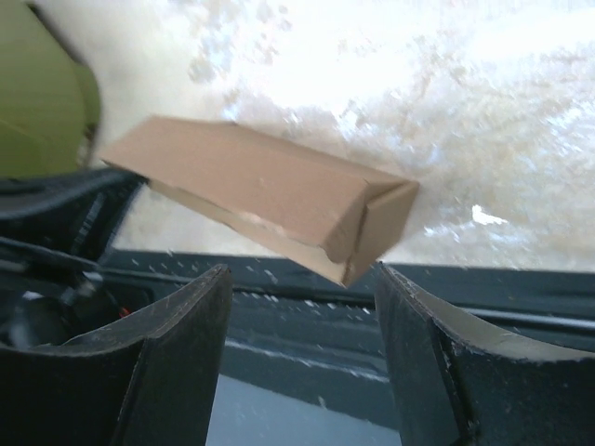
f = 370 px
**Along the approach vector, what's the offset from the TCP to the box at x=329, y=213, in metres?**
Measured along the approach axis, the fingertips are short of the box at x=329, y=213 by 0.035 m.

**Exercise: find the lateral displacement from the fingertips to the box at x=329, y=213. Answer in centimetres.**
With respect to the gripper tips, the lateral displacement of the box at x=329, y=213 is 1.3 cm to the right.

